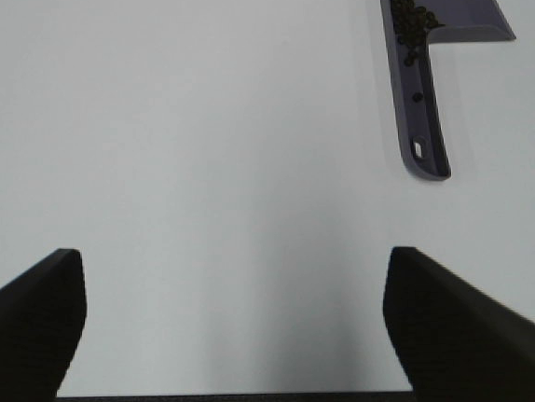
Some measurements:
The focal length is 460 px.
To line the gripper up with the coffee bean at (412, 17), it needs to move 174 mm right.
The fingertips would come level with the dustpan at (424, 58) after a forward move of 317 mm.
The sideways correction needed to align the end effector with the dustpan at (424, 58) is 175 mm right.
In the wrist view, the vertical jog that puts the tool tip in line with the coffee bean at (412, 17) is 43 mm up.
